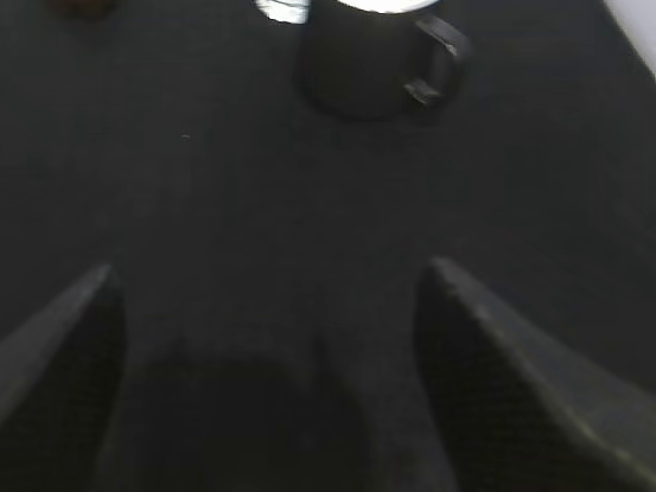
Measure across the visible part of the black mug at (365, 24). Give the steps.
True size: about 7.0 cm
Edges: (304, 24), (451, 24)
Apparent size = 451 - 304 = 147 px
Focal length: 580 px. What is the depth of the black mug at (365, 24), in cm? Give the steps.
Distance from the camera = focal length * true size / apparent size = 580 * 7.0 / 147 = 27.6 cm
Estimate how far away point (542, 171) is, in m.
0.294
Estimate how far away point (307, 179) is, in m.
0.289
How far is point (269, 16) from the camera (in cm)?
38.0
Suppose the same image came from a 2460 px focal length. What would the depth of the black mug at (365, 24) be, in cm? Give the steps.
Distance from the camera = focal length * true size / apparent size = 2460 * 7.0 / 147 = 117.1 cm
